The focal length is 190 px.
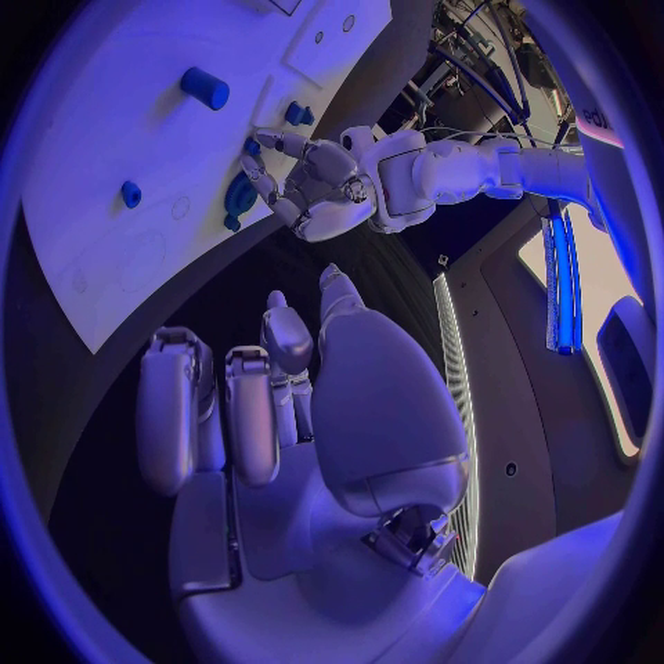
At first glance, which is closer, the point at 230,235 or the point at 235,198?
the point at 235,198

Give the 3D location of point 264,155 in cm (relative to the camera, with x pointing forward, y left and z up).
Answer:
(21.6, 9.0, 20.5)

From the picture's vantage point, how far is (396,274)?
171.9cm

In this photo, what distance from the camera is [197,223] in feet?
0.622

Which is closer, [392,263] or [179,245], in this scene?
[179,245]

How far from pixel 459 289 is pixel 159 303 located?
291.3 cm

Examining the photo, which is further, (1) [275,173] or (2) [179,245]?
(1) [275,173]

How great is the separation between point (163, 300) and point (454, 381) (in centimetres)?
220.2

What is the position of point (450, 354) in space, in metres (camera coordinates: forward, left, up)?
(1.868, -1.434, -0.222)

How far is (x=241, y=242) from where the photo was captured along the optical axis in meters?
0.346

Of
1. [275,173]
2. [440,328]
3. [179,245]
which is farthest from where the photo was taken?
[440,328]

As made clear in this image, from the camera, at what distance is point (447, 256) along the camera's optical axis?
248.3 centimetres

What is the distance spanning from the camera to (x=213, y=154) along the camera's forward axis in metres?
0.142

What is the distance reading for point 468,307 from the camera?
1930mm

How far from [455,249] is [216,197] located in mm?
3220

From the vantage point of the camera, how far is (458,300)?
2113 mm

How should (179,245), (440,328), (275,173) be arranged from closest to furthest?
(179,245), (275,173), (440,328)

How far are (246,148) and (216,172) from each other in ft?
0.150

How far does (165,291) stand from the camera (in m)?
0.203

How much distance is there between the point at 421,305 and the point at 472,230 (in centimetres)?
158.1

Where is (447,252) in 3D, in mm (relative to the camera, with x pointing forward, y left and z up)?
(2456, -1899, 990)

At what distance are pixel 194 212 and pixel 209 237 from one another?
6.1 centimetres

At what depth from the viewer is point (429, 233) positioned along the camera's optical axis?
7.857ft
